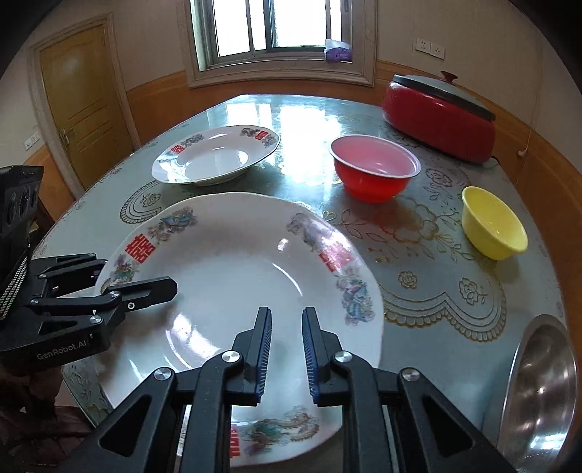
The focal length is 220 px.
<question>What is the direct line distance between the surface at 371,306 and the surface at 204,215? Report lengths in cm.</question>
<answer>14.7 cm or so.</answer>
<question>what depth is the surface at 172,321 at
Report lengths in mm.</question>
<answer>About 150 mm from the camera.</answer>
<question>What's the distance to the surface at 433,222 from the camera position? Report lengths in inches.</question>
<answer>Somewhere near 9.4 in.</answer>
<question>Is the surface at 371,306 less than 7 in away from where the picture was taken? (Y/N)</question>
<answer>Y</answer>
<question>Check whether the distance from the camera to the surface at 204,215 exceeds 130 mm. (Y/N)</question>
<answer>Y</answer>
